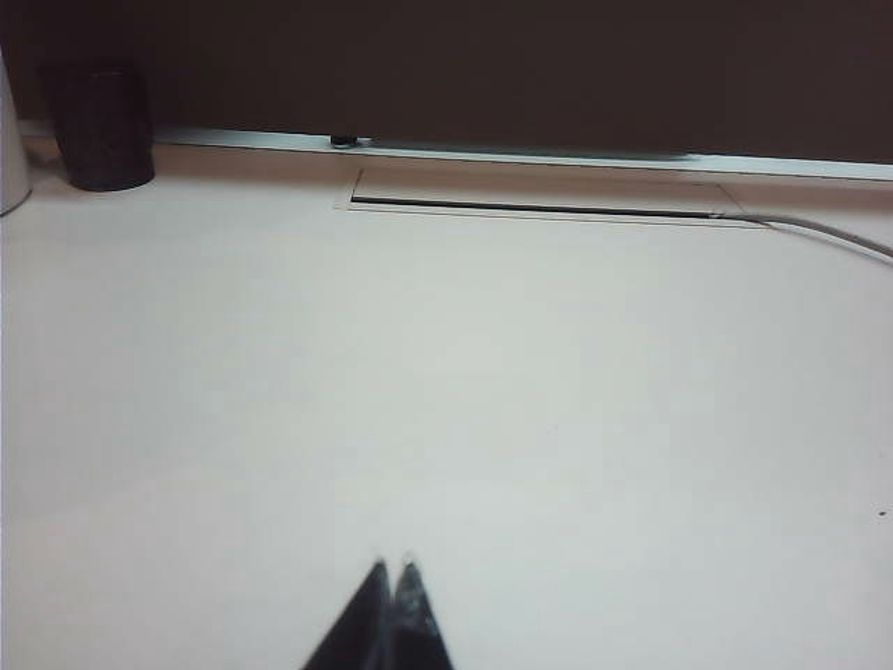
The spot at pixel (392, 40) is five inches above the work surface.
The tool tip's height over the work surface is six inches.
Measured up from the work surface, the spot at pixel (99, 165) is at one inch.
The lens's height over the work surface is nine inches.
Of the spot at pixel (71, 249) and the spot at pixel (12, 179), the spot at pixel (71, 249) is lower.
